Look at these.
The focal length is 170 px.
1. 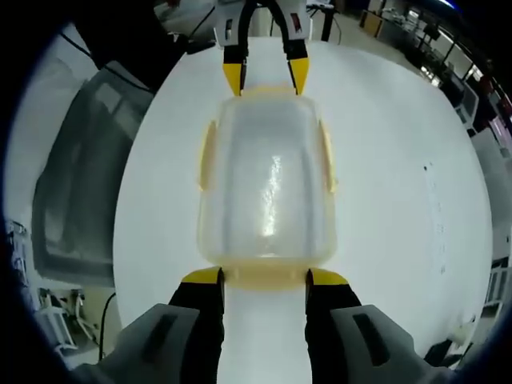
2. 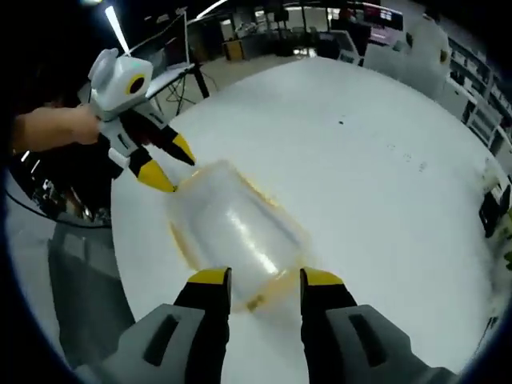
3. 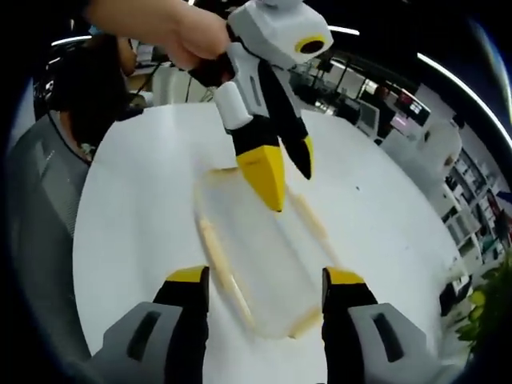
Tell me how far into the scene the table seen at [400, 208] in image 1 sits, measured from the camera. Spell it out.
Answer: Eight inches.
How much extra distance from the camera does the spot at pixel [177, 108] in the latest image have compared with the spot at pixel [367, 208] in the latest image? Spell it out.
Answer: Four inches.
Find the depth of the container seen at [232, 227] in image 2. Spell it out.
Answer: Ten inches.
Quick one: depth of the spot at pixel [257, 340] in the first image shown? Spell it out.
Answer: Six inches.
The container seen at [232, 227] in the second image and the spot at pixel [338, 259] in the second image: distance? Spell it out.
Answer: Six inches.
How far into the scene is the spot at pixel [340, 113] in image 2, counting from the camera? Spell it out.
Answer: Fourteen inches.
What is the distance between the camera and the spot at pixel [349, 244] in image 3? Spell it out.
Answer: Ten inches.
